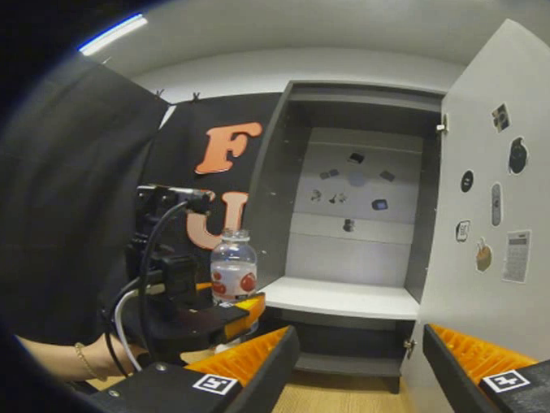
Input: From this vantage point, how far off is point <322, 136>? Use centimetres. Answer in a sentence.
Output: Looking through the camera, point <322, 136> is about 32.2 centimetres away.
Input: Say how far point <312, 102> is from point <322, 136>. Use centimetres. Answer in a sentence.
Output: In the real scene, point <312, 102> and point <322, 136> are separated by 8.9 centimetres, point to point.
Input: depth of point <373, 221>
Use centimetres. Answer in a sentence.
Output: From the lens, point <373, 221> is about 29.3 centimetres away.
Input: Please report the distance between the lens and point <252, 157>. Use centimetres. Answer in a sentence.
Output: From the lens, point <252, 157> is about 46.5 centimetres away.
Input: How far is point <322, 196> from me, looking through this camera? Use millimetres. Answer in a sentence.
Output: Along the camera's viewing axis, point <322, 196> is 316 millimetres out.
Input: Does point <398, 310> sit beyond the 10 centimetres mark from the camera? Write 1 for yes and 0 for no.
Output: 1
